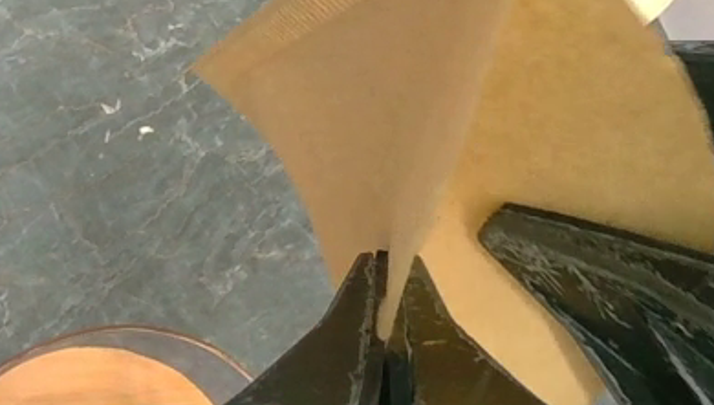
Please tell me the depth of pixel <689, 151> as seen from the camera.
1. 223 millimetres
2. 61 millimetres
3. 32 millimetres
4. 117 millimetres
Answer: 4. 117 millimetres
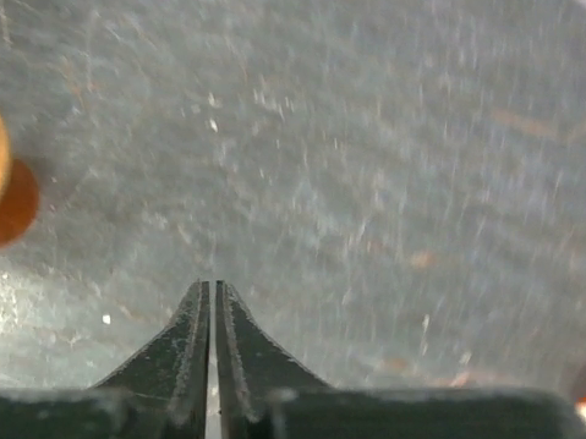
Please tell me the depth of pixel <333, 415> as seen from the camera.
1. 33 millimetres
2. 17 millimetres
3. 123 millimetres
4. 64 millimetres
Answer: 1. 33 millimetres
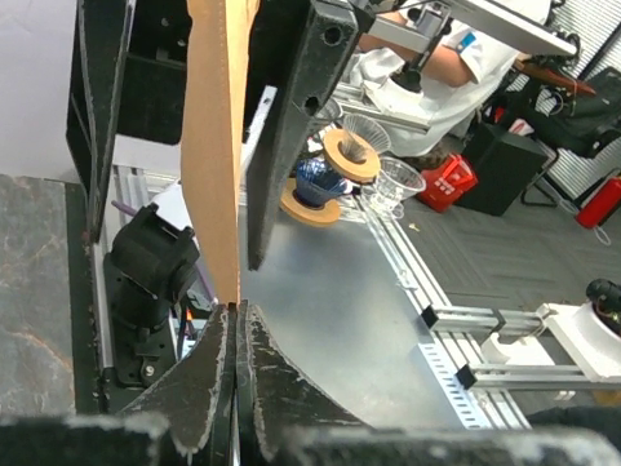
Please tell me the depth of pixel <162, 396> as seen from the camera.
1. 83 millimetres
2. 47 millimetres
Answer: 1. 83 millimetres
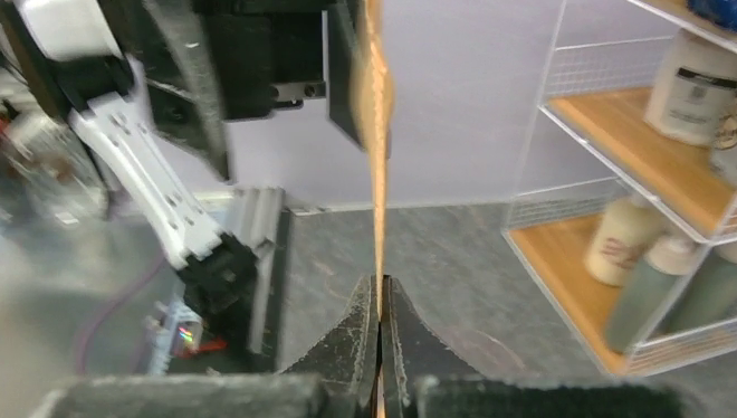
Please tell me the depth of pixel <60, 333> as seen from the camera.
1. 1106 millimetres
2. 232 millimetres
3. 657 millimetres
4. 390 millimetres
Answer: 3. 657 millimetres
